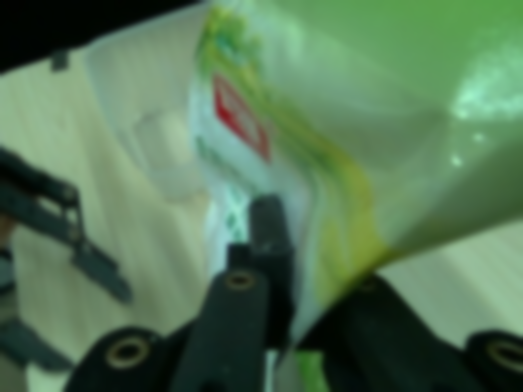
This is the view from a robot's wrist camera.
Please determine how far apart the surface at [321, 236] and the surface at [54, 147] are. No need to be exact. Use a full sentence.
As the crow flies, the surface at [321, 236] to the surface at [54, 147] is 38 cm.

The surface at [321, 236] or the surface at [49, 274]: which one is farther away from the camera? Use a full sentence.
Ranking the surface at [321, 236] and the surface at [49, 274] by depth, the farther comes out as the surface at [49, 274].

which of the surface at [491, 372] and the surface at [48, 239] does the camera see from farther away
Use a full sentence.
Between the surface at [491, 372] and the surface at [48, 239], the one lying at greater depth is the surface at [48, 239].

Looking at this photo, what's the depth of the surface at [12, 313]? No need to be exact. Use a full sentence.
The camera sees the surface at [12, 313] at a depth of 35 cm.

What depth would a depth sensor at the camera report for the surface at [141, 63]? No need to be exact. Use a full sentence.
Measured from the camera, the surface at [141, 63] is 35 cm away.

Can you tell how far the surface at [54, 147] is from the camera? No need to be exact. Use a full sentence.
Relative to the camera, the surface at [54, 147] sits at a depth of 37 cm.

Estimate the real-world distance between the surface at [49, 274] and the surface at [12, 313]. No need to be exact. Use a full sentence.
The distance from the surface at [49, 274] to the surface at [12, 313] is 11 cm.

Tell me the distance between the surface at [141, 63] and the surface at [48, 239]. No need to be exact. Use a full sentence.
The surface at [48, 239] lies at a distance from the surface at [141, 63] of about 19 cm.

